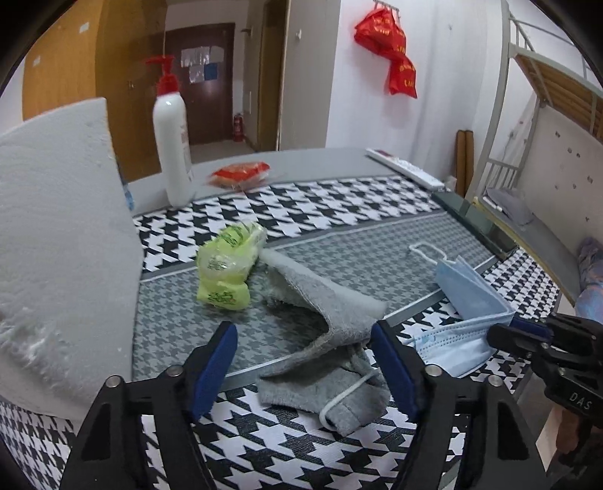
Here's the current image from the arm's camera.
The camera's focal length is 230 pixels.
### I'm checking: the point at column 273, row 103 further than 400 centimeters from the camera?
No.

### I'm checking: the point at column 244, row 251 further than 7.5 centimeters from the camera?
Yes.

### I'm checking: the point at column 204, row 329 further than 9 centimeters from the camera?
Yes.

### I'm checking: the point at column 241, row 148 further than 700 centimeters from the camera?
No.

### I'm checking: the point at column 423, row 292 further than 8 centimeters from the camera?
Yes.

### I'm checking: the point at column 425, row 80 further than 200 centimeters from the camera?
No.

